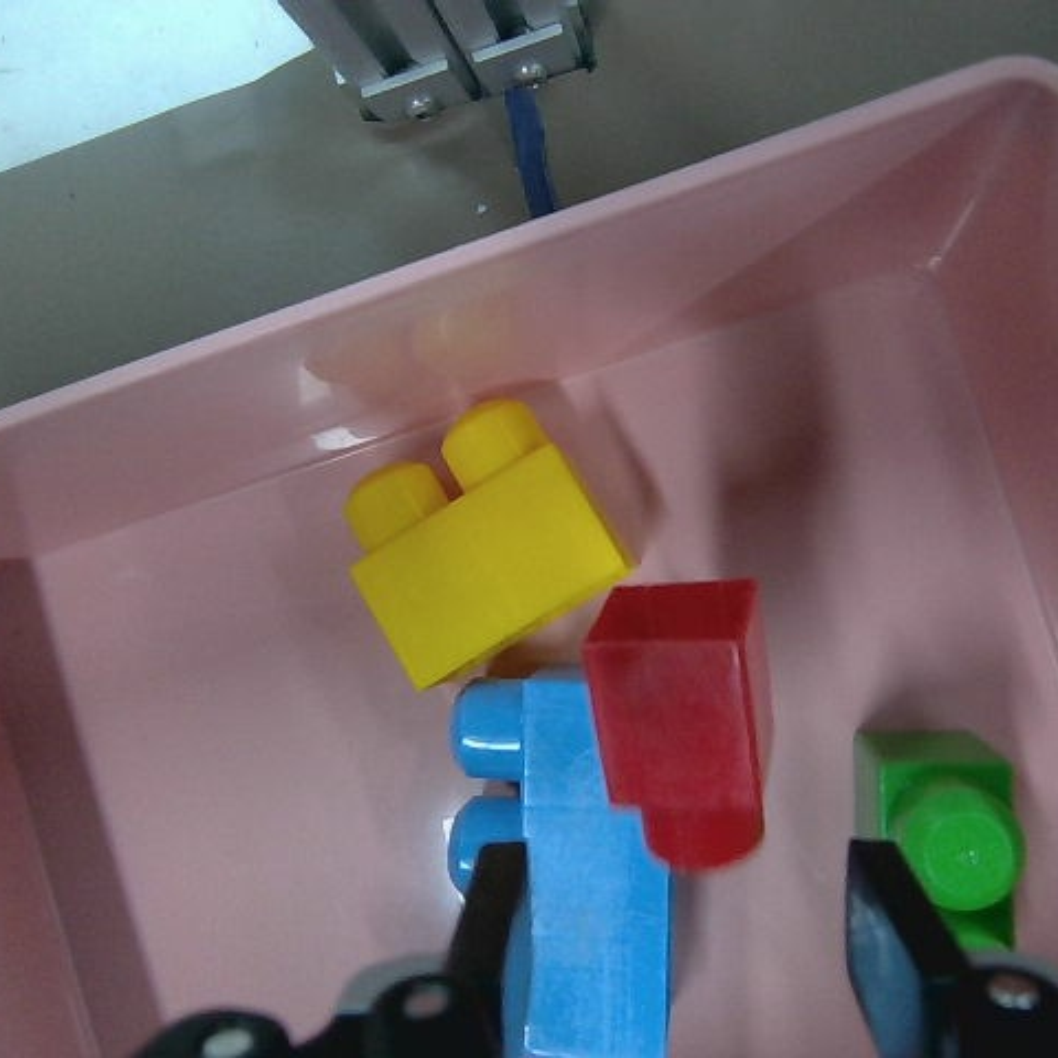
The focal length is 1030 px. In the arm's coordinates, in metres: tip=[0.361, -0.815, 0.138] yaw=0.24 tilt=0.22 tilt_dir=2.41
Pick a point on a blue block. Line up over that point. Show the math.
Blue block: pixel (596, 884)
Going straight down, the gripper lands at: (696, 850)
Gap right in the picture ≈ -0.029 m
Gap up in the picture ≈ -0.024 m
Picture right, in the arm's axes = (cos(yaw), sin(yaw)) = (cos(0.24), sin(0.24)) = (0.971, 0.238)
Picture up, in the arm's axes = (-sin(yaw), cos(yaw)) = (-0.238, 0.971)
Move = gap right × picture right + gap up × picture up = -0.029 × (0.971, 0.238) + (-0.024) × (-0.238, 0.971) = (-0.022, -0.030) m
New position = tip + move = (0.361, -0.815) + (-0.022, -0.030) = (0.339, -0.845) m
Length of the move = √((-0.022)² + (-0.030)²) = 0.037 m
Lined up before the move (within 0.02 m)? 0.037 ≥ 0.02, so no
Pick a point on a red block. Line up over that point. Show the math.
Red block: pixel (673, 715)
Going straight down, the gripper lands at: (696, 850)
Gap right in the picture ≈ -0.003 m
Gap up in the picture ≈ 0.026 m
Picture right, in the arm's axes = (cos(yaw), sin(yaw)) = (cos(0.24), sin(0.24)) = (0.971, 0.238)
Picture up, in the arm's axes = (-sin(yaw), cos(yaw)) = (-0.238, 0.971)
Move = gap right × picture right + gap up × picture up = -0.003 × (0.971, 0.238) + 0.026 × (-0.238, 0.971) = (-0.009, 0.025) m
New position = tip + move = (0.361, -0.815) + (-0.009, 0.025) = (0.352, -0.790) m
Length of the move = √((-0.009)² + 0.025²) = 0.027 m
Lined up before the move (within 0.02 m)? 0.027 ≥ 0.02, so no
